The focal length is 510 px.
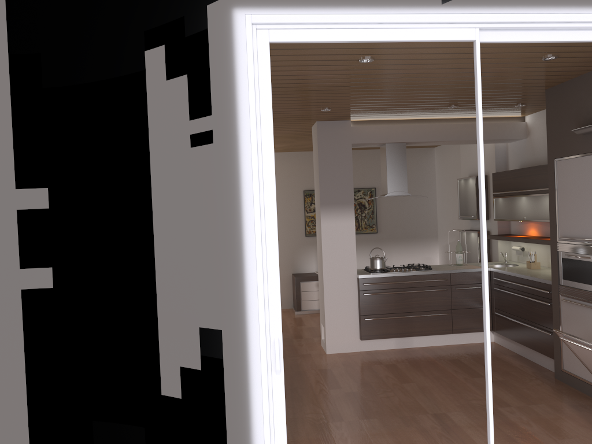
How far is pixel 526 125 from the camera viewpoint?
6.18 m

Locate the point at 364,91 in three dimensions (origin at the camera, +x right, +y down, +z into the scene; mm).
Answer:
(601, -1149, 4497)

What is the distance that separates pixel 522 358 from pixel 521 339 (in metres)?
0.21

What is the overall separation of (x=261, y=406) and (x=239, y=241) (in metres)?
0.79

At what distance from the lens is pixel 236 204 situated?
7.87 ft

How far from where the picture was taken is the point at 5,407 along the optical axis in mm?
2304

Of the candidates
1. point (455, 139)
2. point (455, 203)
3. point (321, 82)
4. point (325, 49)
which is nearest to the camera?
point (325, 49)

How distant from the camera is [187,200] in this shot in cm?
238

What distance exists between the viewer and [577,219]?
14.5 ft

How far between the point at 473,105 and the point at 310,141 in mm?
2761

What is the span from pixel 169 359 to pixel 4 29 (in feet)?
5.44

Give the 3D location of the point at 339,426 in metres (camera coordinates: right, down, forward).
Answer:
(0.33, 1.58, 3.95)

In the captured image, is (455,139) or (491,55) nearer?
(491,55)

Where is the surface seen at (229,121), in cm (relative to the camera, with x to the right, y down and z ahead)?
(-31, -47, 239)

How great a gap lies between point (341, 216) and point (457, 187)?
122 inches

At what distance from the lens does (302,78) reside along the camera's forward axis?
13.0 feet

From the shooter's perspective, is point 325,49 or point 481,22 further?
point 325,49

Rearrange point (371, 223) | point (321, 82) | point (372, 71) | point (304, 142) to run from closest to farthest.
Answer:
1. point (372, 71)
2. point (321, 82)
3. point (304, 142)
4. point (371, 223)

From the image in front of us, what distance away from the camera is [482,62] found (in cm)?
376

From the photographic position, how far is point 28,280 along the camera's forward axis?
2306mm

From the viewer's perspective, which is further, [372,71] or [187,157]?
[372,71]

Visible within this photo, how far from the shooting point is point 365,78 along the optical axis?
4078 mm

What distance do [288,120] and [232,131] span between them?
137 inches
